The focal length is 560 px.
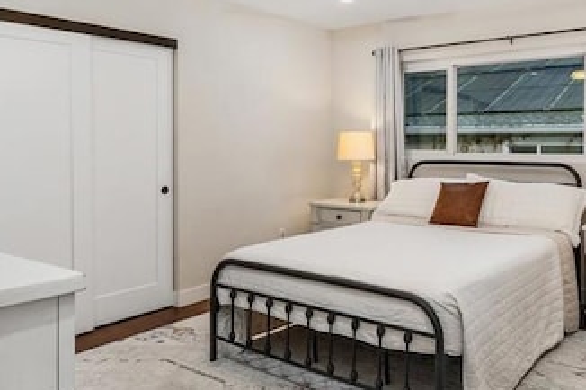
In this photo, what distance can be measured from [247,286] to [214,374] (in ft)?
1.68

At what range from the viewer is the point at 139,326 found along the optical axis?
4313 mm

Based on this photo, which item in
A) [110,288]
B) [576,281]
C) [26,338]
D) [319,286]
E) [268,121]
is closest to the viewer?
[26,338]

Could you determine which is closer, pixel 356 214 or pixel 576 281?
pixel 576 281

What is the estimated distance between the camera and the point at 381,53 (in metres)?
5.30

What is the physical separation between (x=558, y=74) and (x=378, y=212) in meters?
1.90

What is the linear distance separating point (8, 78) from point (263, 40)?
2117 mm

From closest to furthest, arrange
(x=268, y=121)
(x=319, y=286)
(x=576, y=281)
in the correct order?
(x=319, y=286) < (x=576, y=281) < (x=268, y=121)

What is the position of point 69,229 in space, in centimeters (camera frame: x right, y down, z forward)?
(-146, 22, 418)

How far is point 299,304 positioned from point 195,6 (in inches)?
113

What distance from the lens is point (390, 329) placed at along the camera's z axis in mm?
2574

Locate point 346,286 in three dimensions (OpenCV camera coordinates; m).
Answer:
(0.27, 0.44, 2.73)

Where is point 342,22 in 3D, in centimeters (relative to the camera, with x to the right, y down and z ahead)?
(50, -170, 549)

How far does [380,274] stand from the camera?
2.72 meters

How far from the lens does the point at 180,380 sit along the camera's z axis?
10.7ft

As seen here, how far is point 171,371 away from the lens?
3388 mm

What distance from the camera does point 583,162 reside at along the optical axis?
13.6 ft

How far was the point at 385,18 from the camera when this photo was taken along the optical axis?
17.3ft

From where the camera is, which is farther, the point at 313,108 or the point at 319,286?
the point at 313,108

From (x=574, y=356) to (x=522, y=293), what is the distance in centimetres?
71

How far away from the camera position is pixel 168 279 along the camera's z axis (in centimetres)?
476

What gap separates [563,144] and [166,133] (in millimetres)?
3196

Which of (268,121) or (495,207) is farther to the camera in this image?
(268,121)
